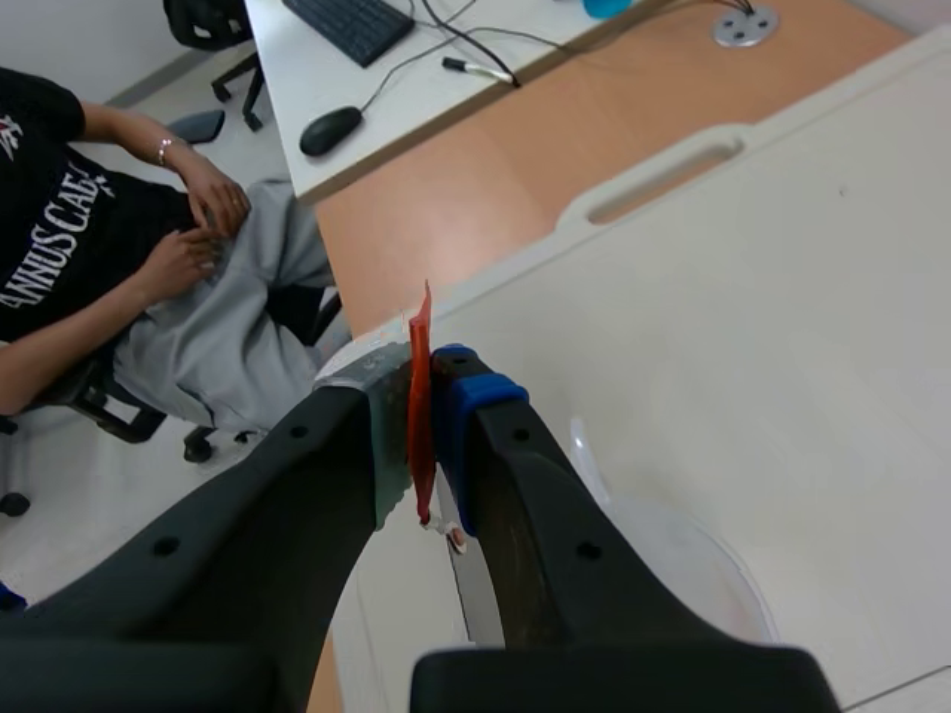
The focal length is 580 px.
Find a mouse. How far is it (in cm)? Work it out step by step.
Pixel: (329, 129)
Endpoints: (302, 152), (355, 107)
Span in the image = sqrt((355 - 302)**2 + (152 - 107)**2) = 70 px
Physical span ~ 10.6 cm
Distance from the camera = focal length * physical span / span in the image = 580 * 10.6 / 70 = 87.8 cm
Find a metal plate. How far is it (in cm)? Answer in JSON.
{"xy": [737, 28], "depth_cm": 71.7}
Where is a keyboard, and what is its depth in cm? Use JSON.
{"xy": [361, 28], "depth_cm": 99.0}
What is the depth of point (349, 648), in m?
0.282
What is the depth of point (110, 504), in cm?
162.0
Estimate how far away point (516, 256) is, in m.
0.361
